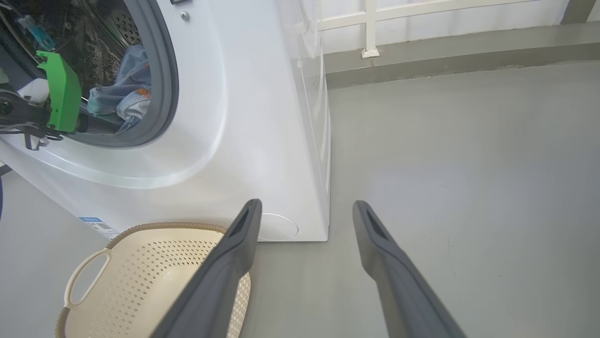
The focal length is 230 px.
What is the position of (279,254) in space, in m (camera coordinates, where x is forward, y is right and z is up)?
(0.486, -0.044, -0.184)

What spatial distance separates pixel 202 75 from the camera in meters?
0.26

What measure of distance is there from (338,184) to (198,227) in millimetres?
334

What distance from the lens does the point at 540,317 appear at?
0.32 metres

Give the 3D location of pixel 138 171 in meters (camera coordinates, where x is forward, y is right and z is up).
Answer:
(0.391, -0.281, -0.006)

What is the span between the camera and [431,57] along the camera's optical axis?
849mm

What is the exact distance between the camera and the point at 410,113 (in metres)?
0.74

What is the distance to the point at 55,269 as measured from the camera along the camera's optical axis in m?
0.57

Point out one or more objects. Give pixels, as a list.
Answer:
- grey rubber ring (167, 84)

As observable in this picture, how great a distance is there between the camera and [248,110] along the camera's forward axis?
26.6 cm

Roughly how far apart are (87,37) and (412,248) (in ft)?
2.73

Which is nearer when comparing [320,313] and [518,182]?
[320,313]

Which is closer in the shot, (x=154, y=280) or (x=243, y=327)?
(x=243, y=327)

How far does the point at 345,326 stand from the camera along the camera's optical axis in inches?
14.71

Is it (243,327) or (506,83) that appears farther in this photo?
(506,83)

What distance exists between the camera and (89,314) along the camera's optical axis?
37.3 cm

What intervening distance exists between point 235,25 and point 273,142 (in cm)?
13.4

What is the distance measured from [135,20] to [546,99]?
1.02 meters
